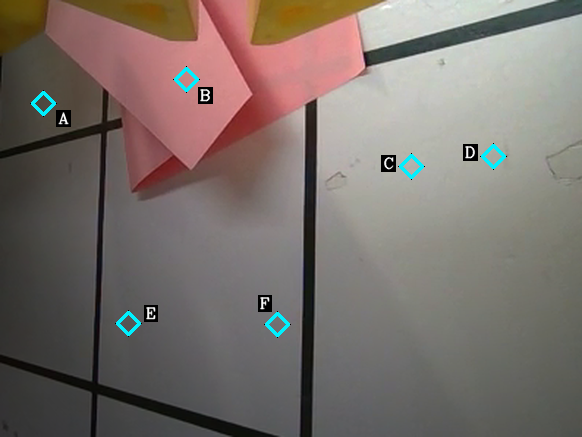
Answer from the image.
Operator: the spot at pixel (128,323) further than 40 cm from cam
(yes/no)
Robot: no
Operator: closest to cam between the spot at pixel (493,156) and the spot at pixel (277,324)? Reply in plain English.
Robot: Should be the spot at pixel (493,156).
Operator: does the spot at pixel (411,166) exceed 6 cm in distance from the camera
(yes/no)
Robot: yes
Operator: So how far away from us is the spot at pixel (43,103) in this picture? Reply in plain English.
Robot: Approximately 25.3 cm.
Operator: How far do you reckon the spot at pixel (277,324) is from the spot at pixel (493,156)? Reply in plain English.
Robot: About 7.1 cm apart.
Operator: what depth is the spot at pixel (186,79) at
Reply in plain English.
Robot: I'd estimate 17.1 cm.
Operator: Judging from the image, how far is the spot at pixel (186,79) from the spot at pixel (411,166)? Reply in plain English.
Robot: Around 7.4 cm, point to point.
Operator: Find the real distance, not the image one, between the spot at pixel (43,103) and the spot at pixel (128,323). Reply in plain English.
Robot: About 11.7 cm.
